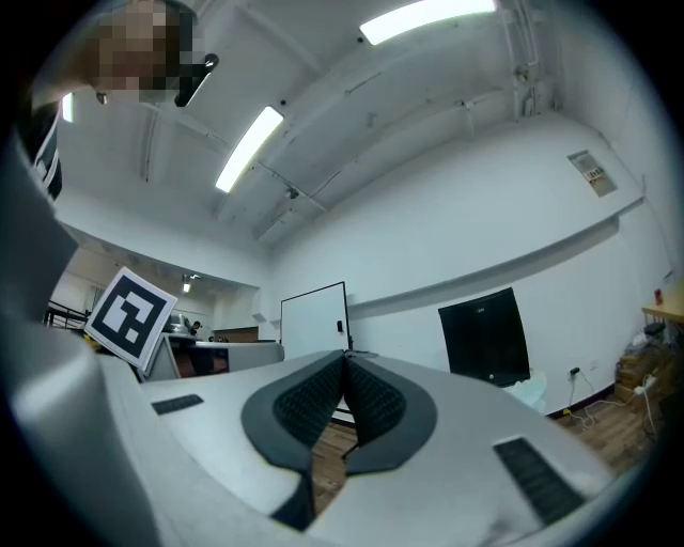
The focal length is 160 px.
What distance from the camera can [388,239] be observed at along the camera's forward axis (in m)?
1.67

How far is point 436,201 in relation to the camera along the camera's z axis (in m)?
1.42

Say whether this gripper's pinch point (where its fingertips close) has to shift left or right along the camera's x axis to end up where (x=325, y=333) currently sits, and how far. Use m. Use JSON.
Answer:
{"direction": "left", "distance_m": 0.180}

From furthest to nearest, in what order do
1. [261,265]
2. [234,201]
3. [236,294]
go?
[236,294] → [261,265] → [234,201]

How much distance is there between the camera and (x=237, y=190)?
79.78 inches

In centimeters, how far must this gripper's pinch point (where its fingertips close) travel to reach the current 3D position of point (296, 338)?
209.5

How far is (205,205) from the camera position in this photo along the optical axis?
2273 mm

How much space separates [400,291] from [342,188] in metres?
1.62

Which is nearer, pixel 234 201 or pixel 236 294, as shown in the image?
pixel 234 201

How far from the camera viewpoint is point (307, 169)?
201.5cm

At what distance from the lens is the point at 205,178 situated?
1811 millimetres

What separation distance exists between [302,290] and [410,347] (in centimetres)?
161.8

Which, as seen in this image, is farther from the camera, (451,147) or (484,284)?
(451,147)

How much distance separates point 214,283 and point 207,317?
1.56 m

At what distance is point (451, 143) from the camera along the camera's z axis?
140.7cm

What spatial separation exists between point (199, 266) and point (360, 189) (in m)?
2.77

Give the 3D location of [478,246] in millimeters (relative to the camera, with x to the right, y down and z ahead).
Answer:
(1130, -217, 1105)

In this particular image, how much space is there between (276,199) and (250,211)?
0.60 meters

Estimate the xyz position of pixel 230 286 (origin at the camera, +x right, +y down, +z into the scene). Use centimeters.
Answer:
(-343.3, 44.8, 434.8)

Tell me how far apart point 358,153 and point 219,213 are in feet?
8.09

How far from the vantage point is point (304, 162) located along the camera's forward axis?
1.92 meters

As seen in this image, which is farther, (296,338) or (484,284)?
(296,338)

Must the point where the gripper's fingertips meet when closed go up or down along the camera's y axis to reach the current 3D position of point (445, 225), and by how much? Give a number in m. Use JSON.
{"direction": "up", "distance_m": 0.483}

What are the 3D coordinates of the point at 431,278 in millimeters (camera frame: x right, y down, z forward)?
(772, 53, 1303)

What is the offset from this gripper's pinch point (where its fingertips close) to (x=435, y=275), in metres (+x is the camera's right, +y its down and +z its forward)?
(0.813, -0.028, 1.182)

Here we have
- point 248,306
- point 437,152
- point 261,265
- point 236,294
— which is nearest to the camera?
point 437,152

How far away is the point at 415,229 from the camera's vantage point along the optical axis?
1502mm
